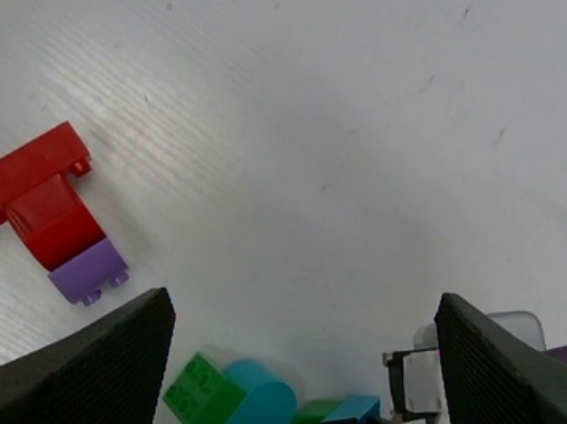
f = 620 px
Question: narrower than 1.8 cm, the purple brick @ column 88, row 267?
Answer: No

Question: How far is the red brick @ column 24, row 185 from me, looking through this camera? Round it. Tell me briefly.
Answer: I'd say 30 cm.

